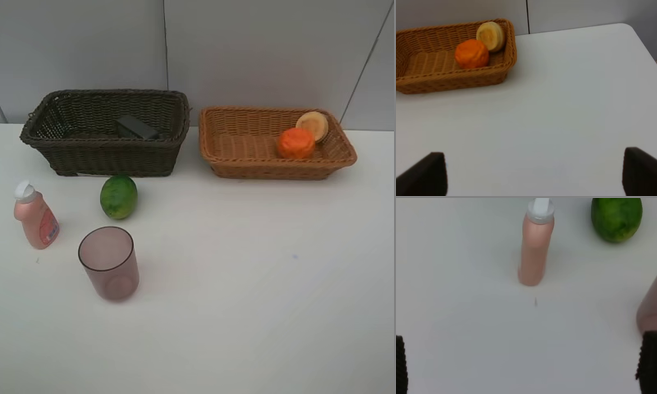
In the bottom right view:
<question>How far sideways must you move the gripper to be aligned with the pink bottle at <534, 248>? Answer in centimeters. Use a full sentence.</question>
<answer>Measured sideways from the fingers, the position of the pink bottle at <534, 248> is 2.1 centimeters to the right.</answer>
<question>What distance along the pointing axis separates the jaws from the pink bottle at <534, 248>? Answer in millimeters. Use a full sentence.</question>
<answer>Along the tool axis, the pink bottle at <534, 248> sits beyond the tool tip by 239 millimeters.</answer>
